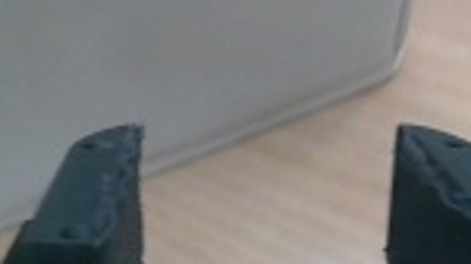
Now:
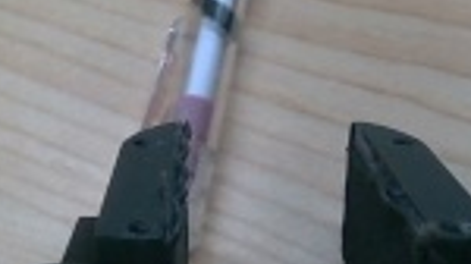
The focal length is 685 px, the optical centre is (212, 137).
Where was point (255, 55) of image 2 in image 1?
out of view
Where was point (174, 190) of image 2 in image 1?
on the gripper
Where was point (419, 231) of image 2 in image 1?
on the gripper
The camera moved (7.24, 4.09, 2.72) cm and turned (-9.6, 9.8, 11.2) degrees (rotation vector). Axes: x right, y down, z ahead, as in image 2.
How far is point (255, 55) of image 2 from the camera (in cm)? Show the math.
In image 1: out of view, so can't triangulate
Estimated depth ≈ 14.3 cm
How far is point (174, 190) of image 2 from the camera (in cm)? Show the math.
In image 1: it moves with the camera, so can't triangulate
Estimated depth ≈ 8.0 cm
